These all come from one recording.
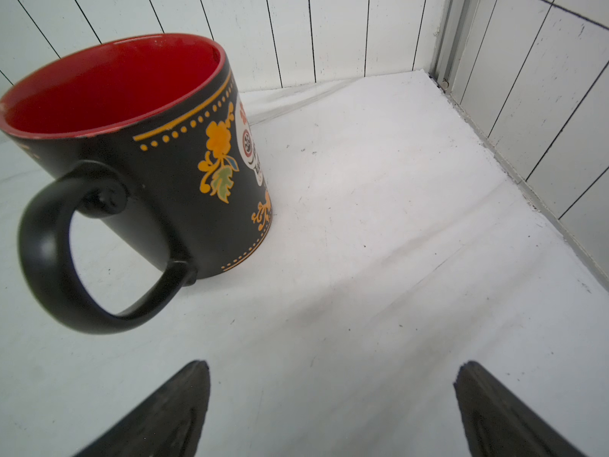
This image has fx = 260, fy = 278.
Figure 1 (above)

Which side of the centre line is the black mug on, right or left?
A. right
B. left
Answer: B
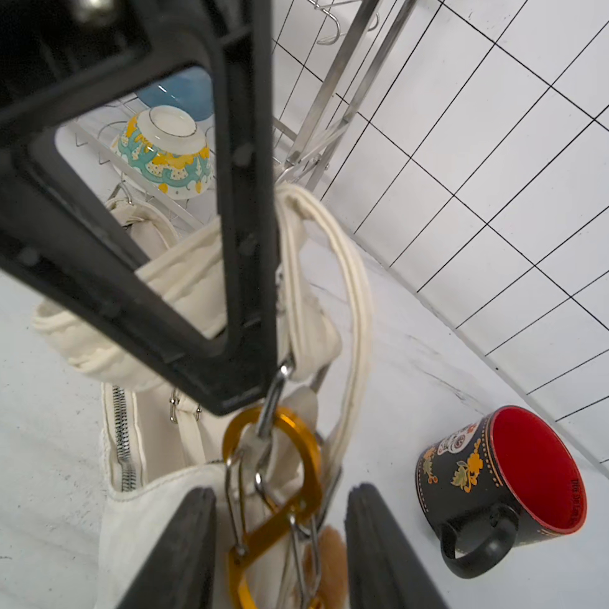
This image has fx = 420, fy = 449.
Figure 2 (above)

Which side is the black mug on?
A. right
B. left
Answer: A
